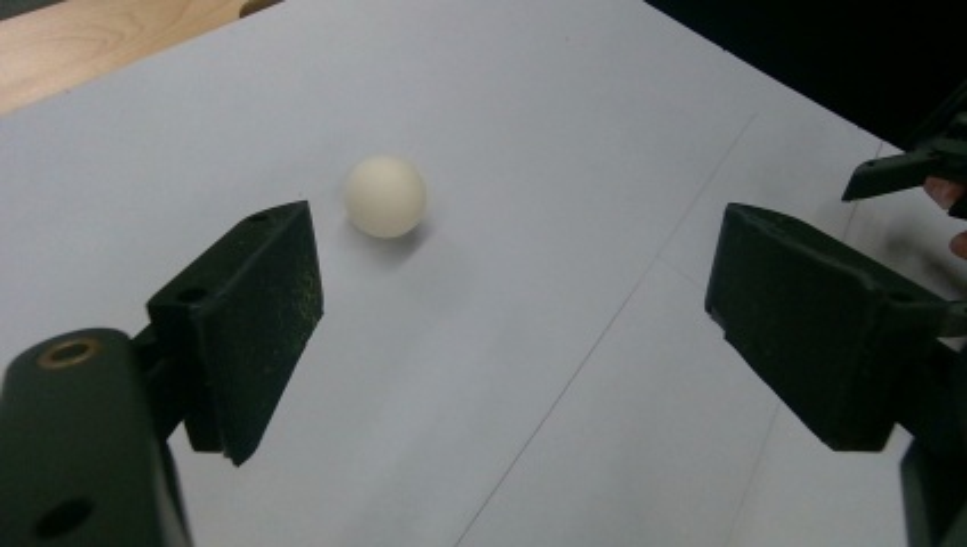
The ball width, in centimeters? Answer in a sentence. To grasp the ball, the gripper must open about 3.7 centimeters.
